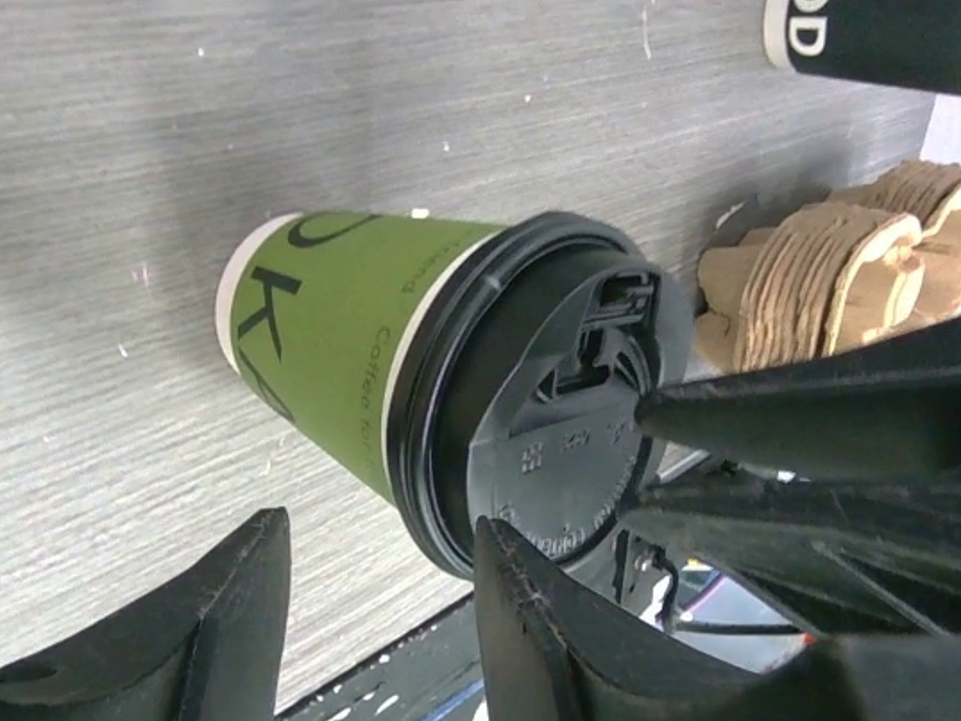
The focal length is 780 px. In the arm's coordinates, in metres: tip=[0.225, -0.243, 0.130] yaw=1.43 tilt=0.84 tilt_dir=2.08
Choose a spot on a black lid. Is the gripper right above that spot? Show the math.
Black lid: at (532, 449)
Where the gripper would land: (125, 376)
Offset right in the image ≈ 0.040 m
Offset up in the image ≈ 0.006 m, after correcting for the viewing angle (in raw pixels, the point is below the landing spot)
Image right, in the arm's axes = (cos(yaw), sin(yaw)) = (cos(1.43), sin(1.43)) = (0.140, 0.990)
Image up, in the arm's axes = (-sin(yaw), cos(yaw)) = (-0.990, 0.140)
Move = offset right × image right + offset up × image up = 0.040 × (0.140, 0.990) + 0.006 × (-0.990, 0.140) = (0.000, 0.040) m
Target = tip + move = (0.225, -0.243) + (0.000, 0.040) = (0.225, -0.203) m
Distance to move = √(0.000² + 0.040²) = 0.040 m
Lined up (within 0.02 m)? 0.040 ≥ 0.02, so no
